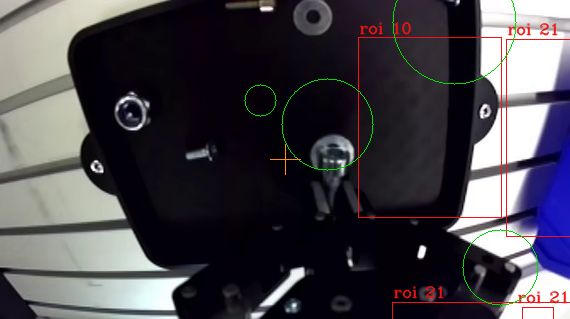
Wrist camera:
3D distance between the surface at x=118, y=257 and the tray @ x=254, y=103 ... 157 millimetres
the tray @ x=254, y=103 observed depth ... 156 millimetres
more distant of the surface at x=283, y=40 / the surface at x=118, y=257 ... the surface at x=118, y=257
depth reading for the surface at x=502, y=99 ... 164 millimetres
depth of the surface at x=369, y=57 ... 146 millimetres
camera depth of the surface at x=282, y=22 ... 138 millimetres
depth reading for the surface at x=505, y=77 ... 151 millimetres
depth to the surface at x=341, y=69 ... 149 millimetres
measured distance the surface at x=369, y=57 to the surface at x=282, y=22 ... 44 millimetres
